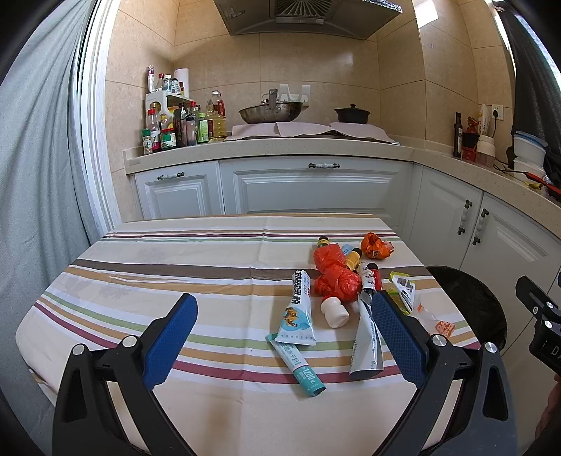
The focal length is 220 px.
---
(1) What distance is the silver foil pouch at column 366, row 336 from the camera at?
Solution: 186 mm
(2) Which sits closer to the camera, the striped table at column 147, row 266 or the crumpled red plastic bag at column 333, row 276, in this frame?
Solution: the crumpled red plastic bag
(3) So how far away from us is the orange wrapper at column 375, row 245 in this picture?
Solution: 342 mm
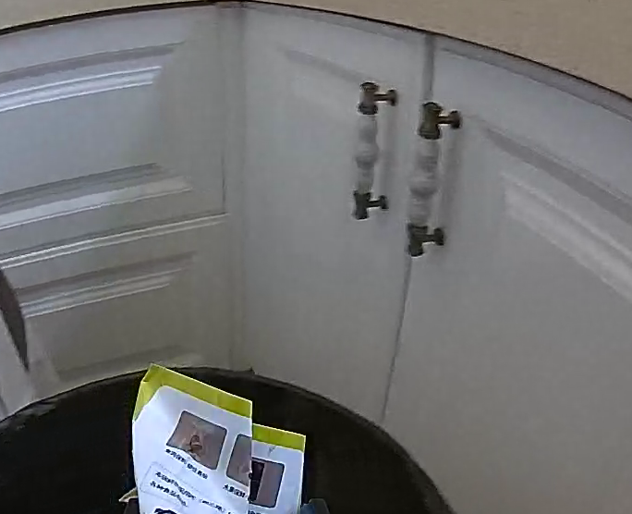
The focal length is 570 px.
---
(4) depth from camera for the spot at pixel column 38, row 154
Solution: 681 mm
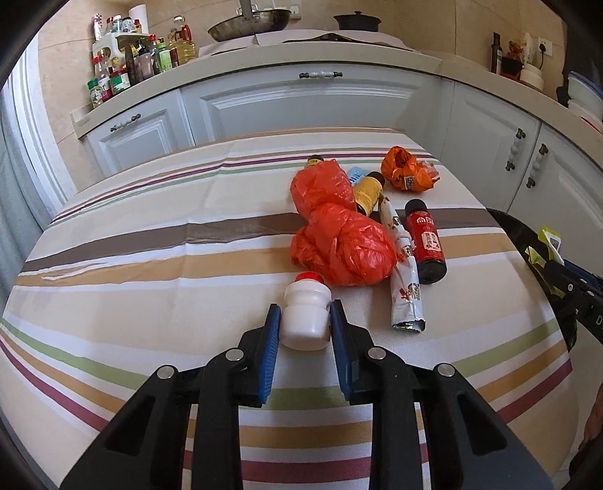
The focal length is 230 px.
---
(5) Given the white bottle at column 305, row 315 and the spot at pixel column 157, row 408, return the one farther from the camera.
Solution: the white bottle at column 305, row 315
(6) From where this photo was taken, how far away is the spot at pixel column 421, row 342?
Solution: 113 mm
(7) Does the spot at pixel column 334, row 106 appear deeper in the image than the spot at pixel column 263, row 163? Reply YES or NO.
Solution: YES
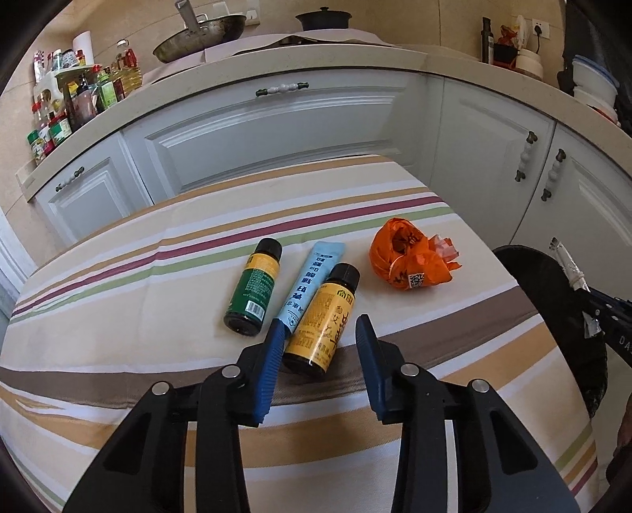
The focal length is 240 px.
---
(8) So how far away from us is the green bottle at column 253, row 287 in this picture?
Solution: 142 mm
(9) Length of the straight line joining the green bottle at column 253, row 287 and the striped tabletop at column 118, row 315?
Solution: 140 mm
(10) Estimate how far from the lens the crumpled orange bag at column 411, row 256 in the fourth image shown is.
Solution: 137 mm
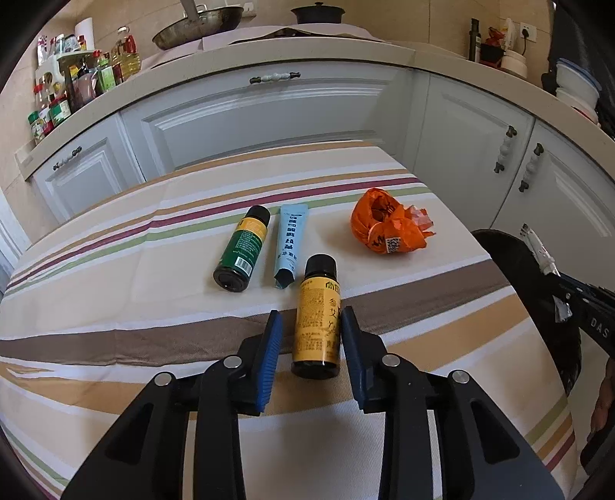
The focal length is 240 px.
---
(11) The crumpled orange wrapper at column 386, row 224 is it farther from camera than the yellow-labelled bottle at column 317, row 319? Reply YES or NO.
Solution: YES
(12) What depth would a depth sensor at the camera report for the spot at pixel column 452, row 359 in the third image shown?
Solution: 103 mm
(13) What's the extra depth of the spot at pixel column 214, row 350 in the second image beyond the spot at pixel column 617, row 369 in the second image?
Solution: 665 mm
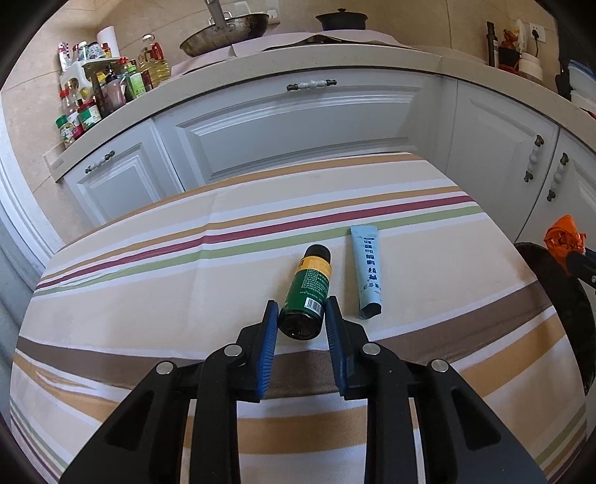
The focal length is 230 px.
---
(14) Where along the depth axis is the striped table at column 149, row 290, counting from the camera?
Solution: 176 mm
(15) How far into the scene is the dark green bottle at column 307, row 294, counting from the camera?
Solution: 119 mm
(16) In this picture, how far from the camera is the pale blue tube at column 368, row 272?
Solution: 144 mm
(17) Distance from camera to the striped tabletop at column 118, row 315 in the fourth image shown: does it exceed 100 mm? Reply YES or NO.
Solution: YES
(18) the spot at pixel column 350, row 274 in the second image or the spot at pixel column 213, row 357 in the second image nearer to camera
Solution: the spot at pixel column 350, row 274 in the second image
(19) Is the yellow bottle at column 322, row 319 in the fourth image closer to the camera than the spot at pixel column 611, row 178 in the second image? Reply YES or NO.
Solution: YES
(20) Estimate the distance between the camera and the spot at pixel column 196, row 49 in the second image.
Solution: 715 mm
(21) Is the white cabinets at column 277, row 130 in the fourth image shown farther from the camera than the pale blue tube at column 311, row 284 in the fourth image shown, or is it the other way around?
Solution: the white cabinets
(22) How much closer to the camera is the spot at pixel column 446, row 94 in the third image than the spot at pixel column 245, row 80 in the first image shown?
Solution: 535 mm
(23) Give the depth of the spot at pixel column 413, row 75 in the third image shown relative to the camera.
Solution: 500 mm
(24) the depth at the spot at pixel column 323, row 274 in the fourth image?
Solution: 157 mm
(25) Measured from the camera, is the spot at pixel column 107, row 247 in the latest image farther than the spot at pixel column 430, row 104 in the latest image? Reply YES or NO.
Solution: NO
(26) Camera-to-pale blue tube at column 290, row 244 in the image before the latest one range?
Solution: 156 mm
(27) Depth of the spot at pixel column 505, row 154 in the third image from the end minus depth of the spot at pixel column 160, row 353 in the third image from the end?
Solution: 249 mm
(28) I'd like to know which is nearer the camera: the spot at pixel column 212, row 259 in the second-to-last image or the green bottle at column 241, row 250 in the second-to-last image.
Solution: the green bottle at column 241, row 250 in the second-to-last image
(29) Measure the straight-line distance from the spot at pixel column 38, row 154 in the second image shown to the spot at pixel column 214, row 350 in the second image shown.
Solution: 450 mm
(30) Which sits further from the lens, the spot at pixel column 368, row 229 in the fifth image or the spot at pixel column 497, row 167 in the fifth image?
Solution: the spot at pixel column 497, row 167 in the fifth image
